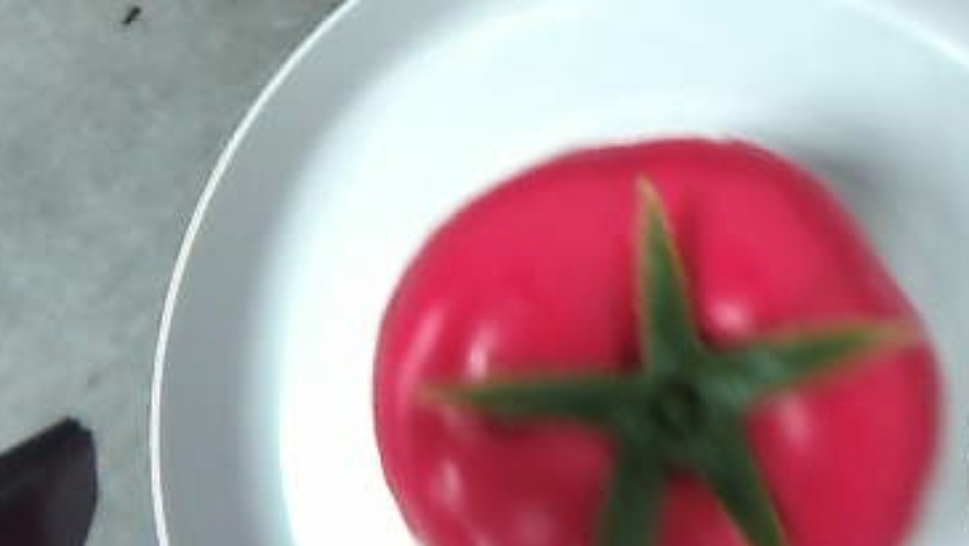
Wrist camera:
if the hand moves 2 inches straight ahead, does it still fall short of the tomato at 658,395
No.
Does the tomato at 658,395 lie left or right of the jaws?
Right.
